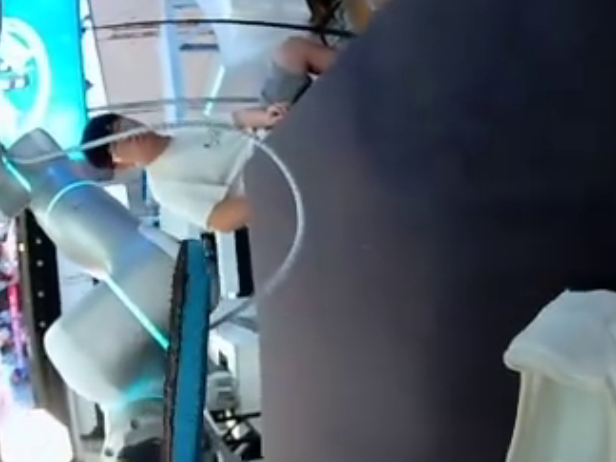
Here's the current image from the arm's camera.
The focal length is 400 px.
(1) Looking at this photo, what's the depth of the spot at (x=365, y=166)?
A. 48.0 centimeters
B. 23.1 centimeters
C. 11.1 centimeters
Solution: A. 48.0 centimeters
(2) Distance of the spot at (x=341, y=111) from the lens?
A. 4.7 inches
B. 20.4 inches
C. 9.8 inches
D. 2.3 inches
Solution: B. 20.4 inches
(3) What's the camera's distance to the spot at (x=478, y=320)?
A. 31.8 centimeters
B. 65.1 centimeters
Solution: A. 31.8 centimeters
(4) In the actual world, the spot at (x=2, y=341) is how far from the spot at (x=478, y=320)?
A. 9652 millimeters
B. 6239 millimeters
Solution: B. 6239 millimeters
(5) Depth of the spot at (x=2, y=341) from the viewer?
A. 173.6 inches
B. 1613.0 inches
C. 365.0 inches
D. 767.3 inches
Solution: A. 173.6 inches
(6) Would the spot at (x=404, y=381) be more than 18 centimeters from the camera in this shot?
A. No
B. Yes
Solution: B. Yes
